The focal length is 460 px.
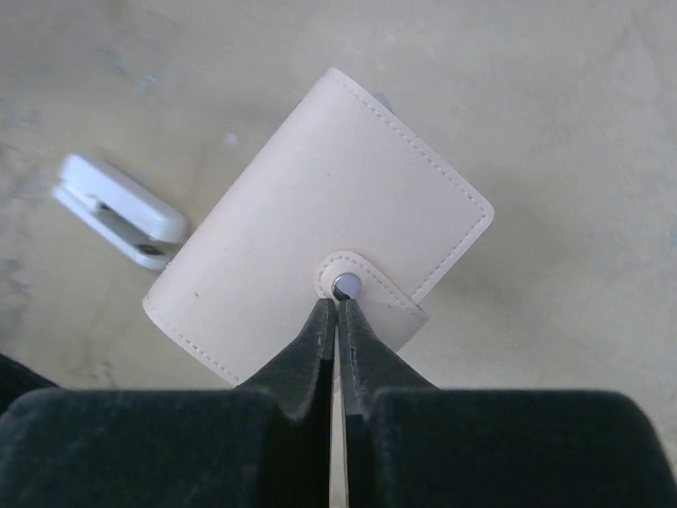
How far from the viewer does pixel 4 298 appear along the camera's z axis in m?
0.392

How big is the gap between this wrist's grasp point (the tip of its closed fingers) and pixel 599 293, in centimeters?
15.4

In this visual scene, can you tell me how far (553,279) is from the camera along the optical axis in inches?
9.32

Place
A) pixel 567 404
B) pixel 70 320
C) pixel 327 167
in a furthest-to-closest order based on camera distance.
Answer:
1. pixel 70 320
2. pixel 327 167
3. pixel 567 404

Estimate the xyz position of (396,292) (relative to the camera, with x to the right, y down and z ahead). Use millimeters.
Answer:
(18, 12, 146)

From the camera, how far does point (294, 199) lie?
0.143 metres

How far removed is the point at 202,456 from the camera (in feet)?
0.102

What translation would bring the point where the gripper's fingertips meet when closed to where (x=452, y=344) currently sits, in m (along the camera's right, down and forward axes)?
(0.064, 0.033, 0.107)

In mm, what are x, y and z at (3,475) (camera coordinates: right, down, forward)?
(-22, 15, 30)

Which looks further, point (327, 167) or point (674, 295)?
point (674, 295)

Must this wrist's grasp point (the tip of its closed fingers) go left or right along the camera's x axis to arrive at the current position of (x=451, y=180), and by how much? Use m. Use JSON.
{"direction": "right", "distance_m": 0.036}

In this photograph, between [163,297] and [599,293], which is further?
[599,293]

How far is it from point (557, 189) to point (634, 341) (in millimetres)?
84

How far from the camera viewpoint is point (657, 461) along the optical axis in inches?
1.20

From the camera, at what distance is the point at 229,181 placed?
0.308 meters

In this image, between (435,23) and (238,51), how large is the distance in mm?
129

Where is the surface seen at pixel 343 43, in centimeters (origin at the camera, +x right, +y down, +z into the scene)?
(0.3, -12.6, 27.8)

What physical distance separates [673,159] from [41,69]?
1.450 feet

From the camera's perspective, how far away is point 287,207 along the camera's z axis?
143 millimetres

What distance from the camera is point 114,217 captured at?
0.316m

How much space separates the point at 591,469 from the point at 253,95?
0.995 ft

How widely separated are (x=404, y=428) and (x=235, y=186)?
0.128m

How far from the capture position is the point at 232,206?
0.480ft

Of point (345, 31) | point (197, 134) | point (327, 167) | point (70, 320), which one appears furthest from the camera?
point (70, 320)

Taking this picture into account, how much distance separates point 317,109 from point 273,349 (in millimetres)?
77

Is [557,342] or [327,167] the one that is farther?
[557,342]

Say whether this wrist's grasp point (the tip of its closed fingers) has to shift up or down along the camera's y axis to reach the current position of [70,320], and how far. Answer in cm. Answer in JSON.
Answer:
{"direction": "down", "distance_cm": 3.5}
